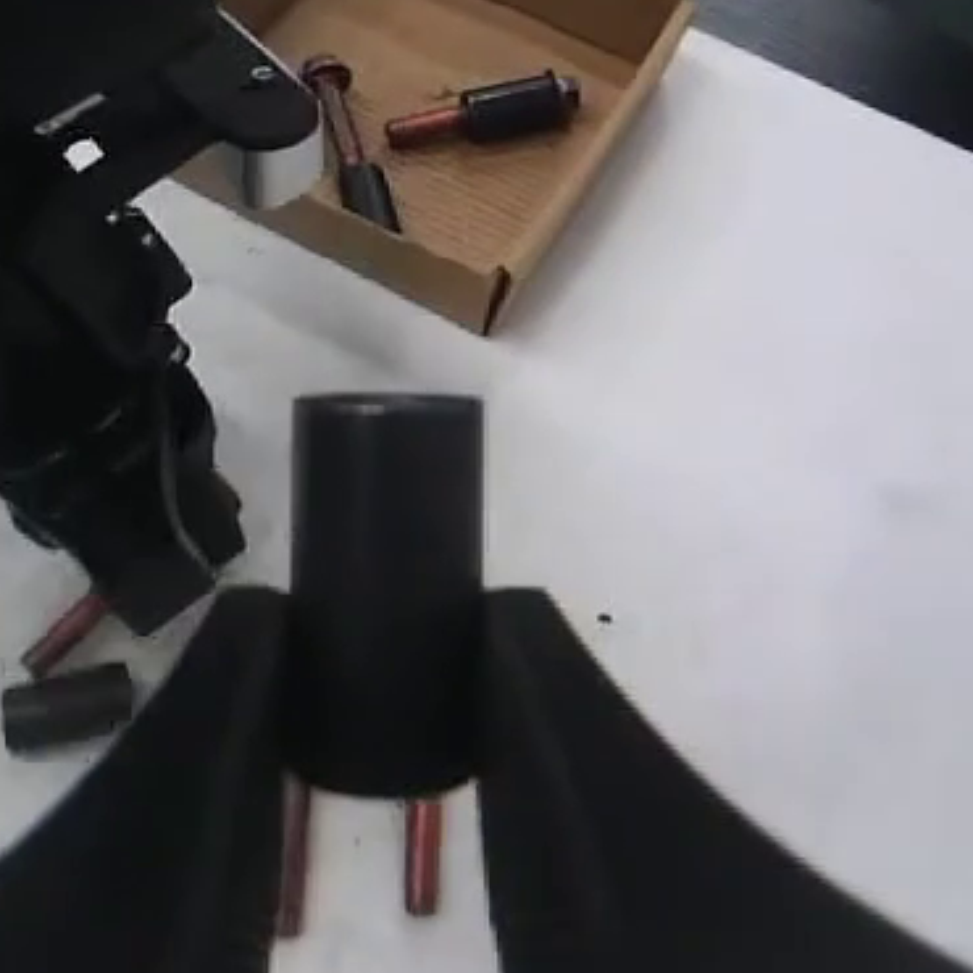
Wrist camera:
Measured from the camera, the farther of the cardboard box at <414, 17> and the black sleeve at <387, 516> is the cardboard box.
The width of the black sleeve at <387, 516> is 1.7 centimetres.
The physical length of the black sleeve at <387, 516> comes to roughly 3.5 centimetres.
